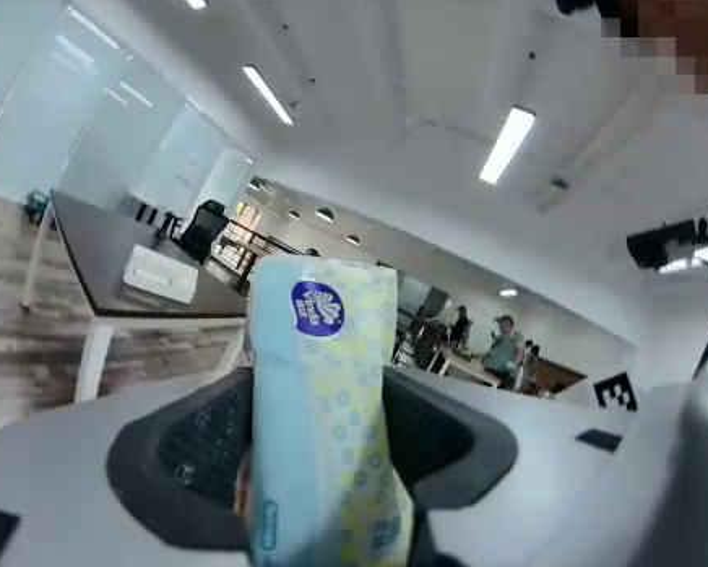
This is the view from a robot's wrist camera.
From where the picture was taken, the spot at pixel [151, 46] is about 161.0 cm away.
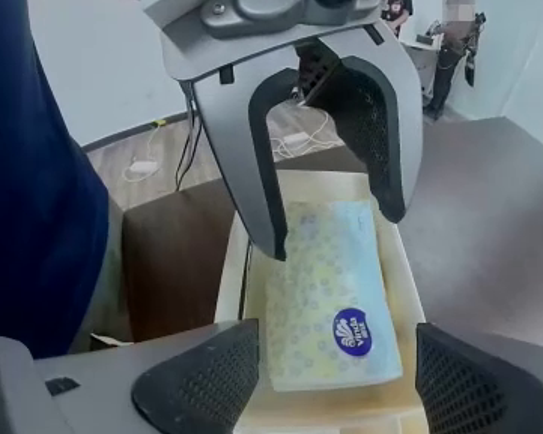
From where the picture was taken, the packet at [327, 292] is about 12.8 cm away.
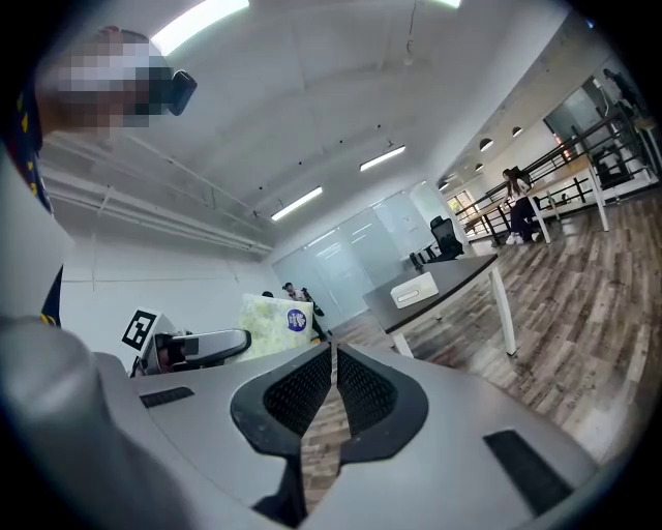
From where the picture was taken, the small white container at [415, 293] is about 79.3 cm away.
